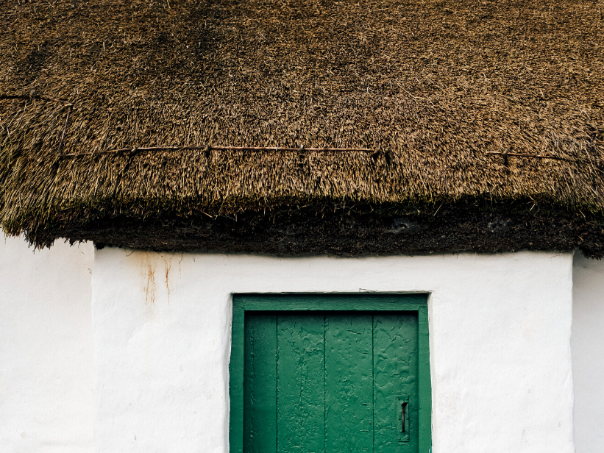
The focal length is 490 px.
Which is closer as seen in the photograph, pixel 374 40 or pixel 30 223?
pixel 30 223

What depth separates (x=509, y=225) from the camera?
101 inches

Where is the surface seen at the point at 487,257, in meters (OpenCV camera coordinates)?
(1.04, 0.17, 2.71)

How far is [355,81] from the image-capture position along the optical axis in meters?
2.99

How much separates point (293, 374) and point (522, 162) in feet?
5.70

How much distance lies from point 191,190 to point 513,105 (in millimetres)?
1901

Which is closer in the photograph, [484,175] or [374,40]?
[484,175]

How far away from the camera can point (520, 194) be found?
2.44m

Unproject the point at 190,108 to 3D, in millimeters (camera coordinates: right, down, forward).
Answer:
(-621, -658, 2772)

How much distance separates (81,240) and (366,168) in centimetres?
157

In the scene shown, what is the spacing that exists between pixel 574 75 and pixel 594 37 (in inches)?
24.4

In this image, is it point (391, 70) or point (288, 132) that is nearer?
point (288, 132)

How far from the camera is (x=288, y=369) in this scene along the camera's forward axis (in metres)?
2.86

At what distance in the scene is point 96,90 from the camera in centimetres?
290

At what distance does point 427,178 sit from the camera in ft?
8.12

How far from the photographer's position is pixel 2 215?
100 inches

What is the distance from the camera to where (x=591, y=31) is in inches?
136

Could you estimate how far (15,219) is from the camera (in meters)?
2.50

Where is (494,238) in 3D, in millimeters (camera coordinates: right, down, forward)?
(1046, 67, 2626)

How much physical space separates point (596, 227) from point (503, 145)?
2.16 ft

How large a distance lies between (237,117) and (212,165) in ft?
1.22
